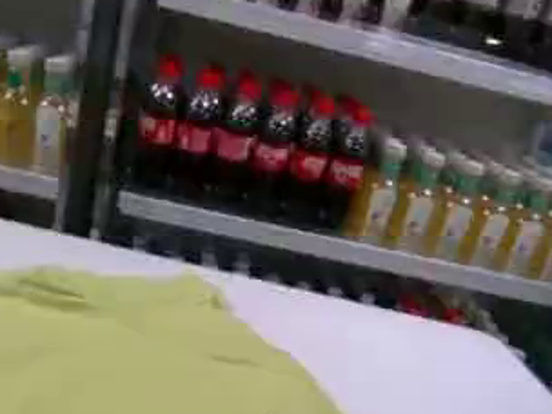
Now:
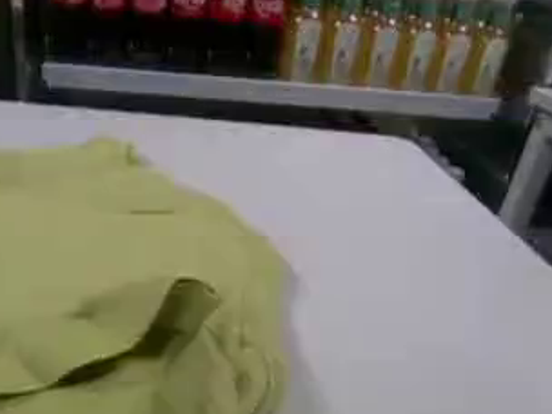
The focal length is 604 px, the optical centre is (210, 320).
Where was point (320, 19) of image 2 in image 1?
[395, 188]
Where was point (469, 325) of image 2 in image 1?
out of view
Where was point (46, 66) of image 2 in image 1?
[123, 194]
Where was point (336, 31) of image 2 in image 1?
[410, 202]
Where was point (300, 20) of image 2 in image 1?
[376, 187]
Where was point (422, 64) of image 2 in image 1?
[491, 244]
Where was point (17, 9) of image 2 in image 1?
[109, 140]
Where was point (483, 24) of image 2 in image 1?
out of view
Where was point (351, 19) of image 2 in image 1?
[425, 193]
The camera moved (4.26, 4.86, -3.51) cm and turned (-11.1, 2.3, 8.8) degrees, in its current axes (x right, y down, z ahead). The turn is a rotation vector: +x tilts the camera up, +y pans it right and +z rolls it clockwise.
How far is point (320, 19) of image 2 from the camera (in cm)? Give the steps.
Same point in image 1: (395, 188)
Lens distortion: small
Without the rotation = (395, 188) rotated by (11.1, -2.3, -8.8) degrees = (348, 34)
Disparity in x = 348 - 320 = 28 px
Pixels from centre = 348 - 210 = 138 px
Depth = (focal length × move right - pixels from centre × move ahead) / disparity = (604 × 4.26 - 138 × (-3.51)) / 28 = (2573.04 - (-484.38)) / 28 = 3057.42 / 28 = 109.2 cm
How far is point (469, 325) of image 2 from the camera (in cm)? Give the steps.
Same point in image 1: out of view, so can't triangulate
Estimated depth ≈ 34.8 cm
